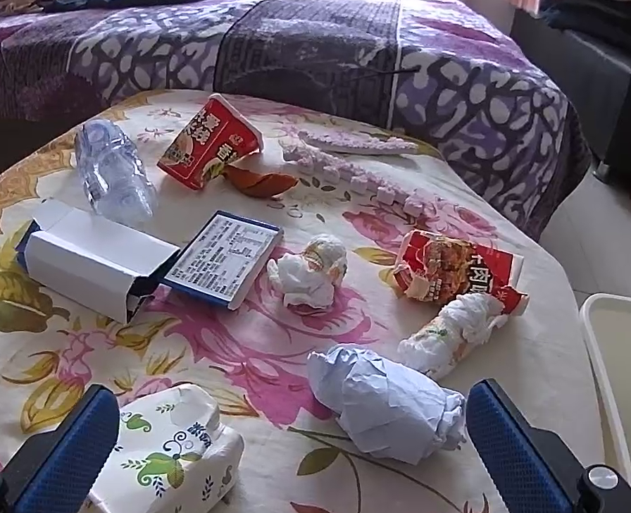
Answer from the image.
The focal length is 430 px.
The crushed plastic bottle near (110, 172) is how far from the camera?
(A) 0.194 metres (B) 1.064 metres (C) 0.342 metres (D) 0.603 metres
(C)
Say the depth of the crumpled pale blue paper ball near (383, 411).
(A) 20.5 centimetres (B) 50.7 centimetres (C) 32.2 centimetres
(A)
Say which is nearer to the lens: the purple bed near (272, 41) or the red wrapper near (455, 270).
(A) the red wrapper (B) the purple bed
(A)
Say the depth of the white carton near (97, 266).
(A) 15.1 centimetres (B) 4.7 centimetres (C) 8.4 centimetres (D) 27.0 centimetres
(D)
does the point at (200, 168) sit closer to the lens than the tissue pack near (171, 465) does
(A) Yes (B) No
(B)
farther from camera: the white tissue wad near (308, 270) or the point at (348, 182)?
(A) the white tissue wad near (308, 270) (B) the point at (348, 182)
(B)
